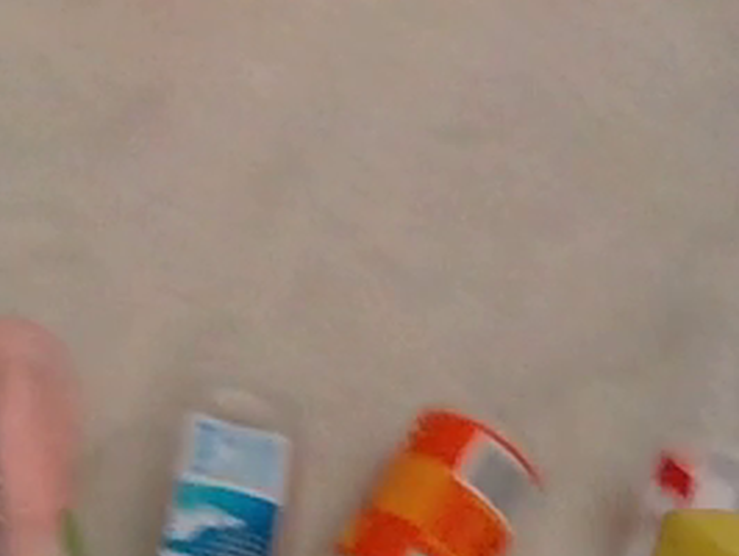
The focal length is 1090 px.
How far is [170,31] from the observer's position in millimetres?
596

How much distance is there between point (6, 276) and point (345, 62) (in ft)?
0.772

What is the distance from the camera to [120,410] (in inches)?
18.87

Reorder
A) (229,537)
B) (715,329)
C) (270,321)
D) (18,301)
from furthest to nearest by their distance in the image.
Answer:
(715,329)
(270,321)
(18,301)
(229,537)

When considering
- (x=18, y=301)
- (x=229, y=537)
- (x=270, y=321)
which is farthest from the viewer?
(x=270, y=321)

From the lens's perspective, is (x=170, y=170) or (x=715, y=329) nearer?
(x=170, y=170)

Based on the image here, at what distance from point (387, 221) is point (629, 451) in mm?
160

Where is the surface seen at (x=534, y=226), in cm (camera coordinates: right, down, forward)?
(8.7, -2.8, 60.1)

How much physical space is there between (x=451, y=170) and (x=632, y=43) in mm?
177

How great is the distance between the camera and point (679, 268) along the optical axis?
0.616 m

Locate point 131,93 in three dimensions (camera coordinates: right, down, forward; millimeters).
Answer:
(-126, -98, 567)

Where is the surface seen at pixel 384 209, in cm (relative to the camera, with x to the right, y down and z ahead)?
(0.7, -3.6, 57.7)

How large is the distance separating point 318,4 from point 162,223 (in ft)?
0.613

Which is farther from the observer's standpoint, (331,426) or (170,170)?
(170,170)

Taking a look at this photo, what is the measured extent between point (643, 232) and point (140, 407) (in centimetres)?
29.7

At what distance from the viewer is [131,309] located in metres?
0.505

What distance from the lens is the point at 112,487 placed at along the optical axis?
462 millimetres

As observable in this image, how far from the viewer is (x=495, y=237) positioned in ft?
1.935

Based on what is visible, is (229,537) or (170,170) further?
(170,170)

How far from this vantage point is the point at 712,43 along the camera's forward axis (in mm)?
720

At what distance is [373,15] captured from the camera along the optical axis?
25.50 inches

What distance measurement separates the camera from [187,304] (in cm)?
51.4

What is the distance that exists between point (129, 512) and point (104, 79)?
23.3 centimetres
